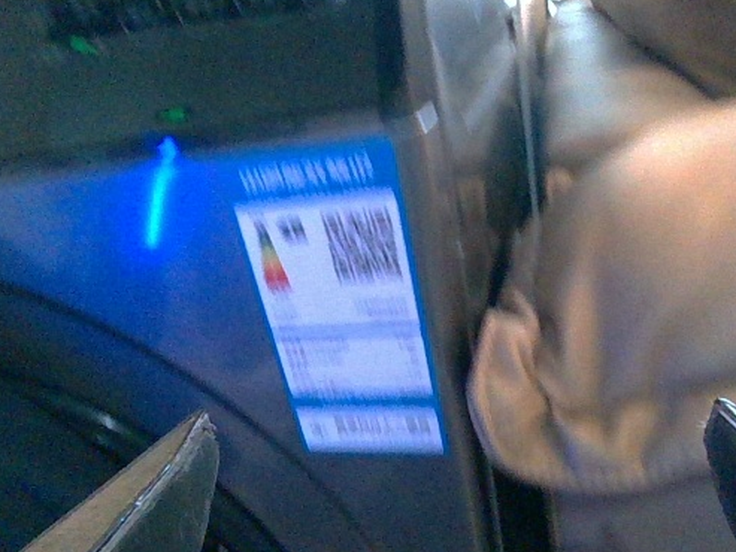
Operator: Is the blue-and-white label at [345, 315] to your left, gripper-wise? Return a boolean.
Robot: True
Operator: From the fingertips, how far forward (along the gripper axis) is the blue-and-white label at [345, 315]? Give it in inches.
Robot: Approx. 4.8 inches.
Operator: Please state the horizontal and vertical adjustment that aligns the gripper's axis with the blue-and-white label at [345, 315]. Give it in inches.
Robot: Left by 1.1 inches; down by 2.3 inches.
